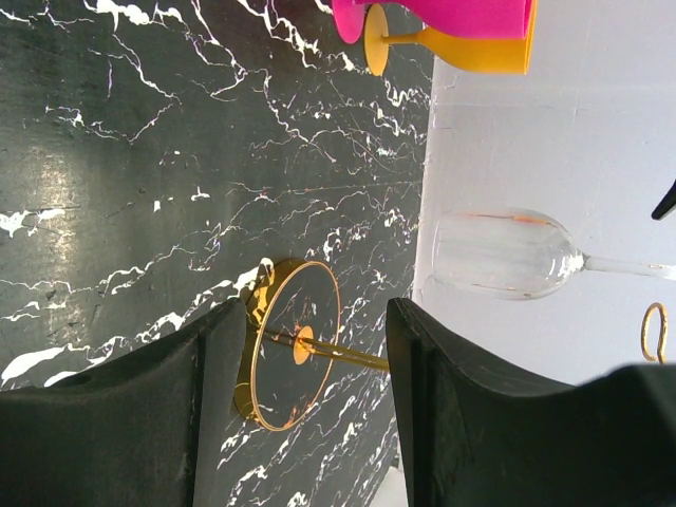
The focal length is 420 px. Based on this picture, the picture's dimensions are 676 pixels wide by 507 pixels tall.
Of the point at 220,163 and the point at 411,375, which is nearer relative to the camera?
the point at 411,375

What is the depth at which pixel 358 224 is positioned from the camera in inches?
20.23

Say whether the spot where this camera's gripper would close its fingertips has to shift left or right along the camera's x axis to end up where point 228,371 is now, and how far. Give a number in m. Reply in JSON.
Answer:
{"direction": "left", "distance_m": 0.024}

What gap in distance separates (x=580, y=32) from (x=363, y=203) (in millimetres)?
470

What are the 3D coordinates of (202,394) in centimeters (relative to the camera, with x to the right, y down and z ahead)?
(-3.2, 3.2, 9.6)

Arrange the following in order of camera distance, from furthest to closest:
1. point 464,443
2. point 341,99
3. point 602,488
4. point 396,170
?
point 396,170 > point 341,99 > point 464,443 > point 602,488

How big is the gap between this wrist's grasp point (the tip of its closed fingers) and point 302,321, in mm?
230

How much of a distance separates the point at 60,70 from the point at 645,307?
82.9 centimetres

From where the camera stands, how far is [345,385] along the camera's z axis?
55.5cm

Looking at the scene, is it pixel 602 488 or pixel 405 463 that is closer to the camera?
pixel 602 488

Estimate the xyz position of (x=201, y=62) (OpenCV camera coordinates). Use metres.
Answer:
(-0.083, -0.117, 0.249)

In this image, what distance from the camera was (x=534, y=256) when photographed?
285 millimetres

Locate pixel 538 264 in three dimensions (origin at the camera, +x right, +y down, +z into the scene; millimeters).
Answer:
(137, 5, 285)

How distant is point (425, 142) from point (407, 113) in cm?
12.5

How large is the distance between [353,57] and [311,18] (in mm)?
90

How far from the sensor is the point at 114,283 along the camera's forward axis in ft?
0.716

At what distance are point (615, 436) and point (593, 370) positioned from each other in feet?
2.763

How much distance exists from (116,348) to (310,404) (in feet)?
0.758

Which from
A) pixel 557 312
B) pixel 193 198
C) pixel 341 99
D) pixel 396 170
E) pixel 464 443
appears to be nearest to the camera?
pixel 464 443

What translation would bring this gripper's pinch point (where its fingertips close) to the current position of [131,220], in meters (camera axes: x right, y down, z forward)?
(-0.103, -0.037, 0.073)

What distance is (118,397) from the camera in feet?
0.198

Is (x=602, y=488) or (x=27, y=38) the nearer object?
(x=602, y=488)

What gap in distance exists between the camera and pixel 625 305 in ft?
2.287

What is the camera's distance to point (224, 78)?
0.879 feet

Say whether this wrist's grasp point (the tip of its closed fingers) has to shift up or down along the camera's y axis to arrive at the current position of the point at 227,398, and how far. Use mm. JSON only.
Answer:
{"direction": "down", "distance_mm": 25}

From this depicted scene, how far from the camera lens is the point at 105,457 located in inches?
2.26

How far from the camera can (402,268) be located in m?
0.729
